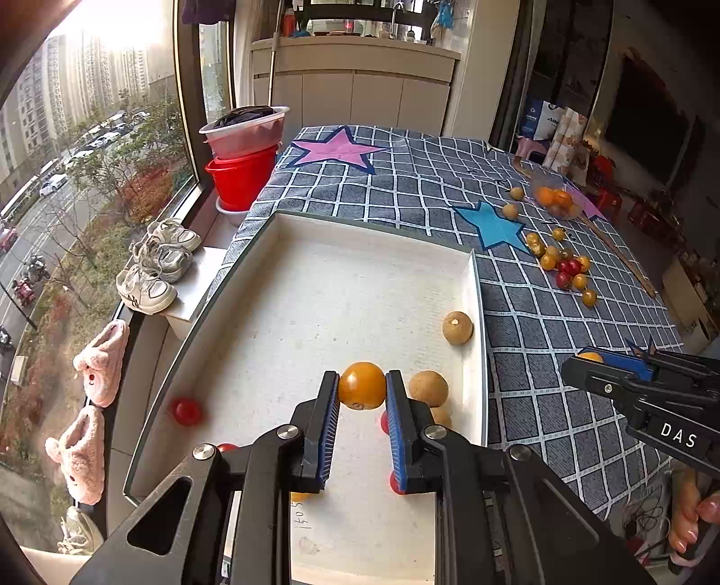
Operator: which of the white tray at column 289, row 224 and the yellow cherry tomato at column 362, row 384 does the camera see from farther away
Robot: I think the white tray.
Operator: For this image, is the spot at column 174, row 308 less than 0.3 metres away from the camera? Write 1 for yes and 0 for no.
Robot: 0
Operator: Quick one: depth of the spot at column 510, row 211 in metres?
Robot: Estimated at 0.365 metres.
